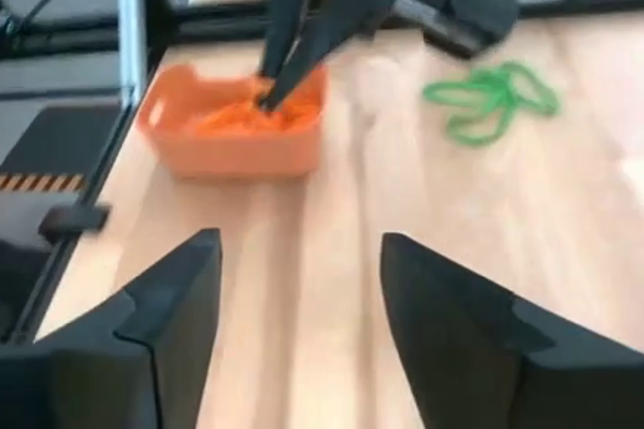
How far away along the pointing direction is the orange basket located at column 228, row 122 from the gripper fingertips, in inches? 12.3
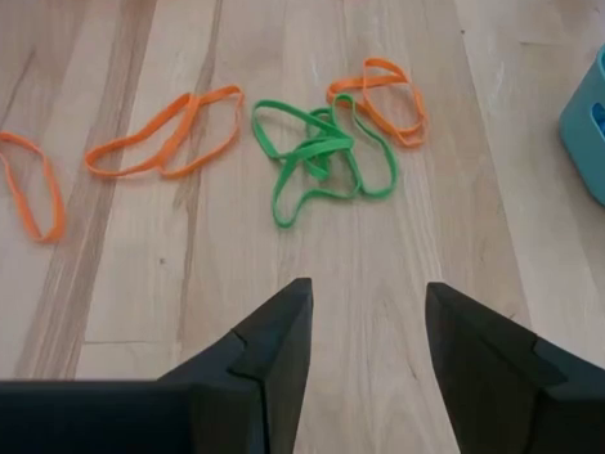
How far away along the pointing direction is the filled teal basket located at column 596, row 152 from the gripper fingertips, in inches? 6.3
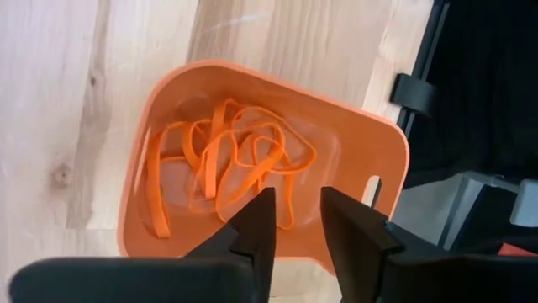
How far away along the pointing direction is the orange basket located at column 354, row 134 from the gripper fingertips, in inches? 3.5
